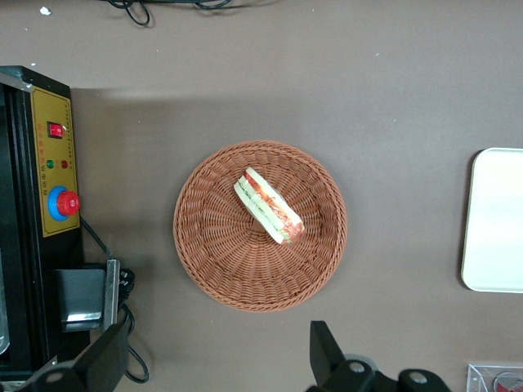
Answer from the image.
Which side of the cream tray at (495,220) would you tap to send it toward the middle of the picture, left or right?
Right.
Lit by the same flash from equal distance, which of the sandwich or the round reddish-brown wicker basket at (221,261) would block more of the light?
The round reddish-brown wicker basket.
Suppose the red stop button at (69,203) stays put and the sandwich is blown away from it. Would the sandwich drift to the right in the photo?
Yes.
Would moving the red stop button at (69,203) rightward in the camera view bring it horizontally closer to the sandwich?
Yes.
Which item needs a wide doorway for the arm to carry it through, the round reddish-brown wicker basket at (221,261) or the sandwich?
The round reddish-brown wicker basket.
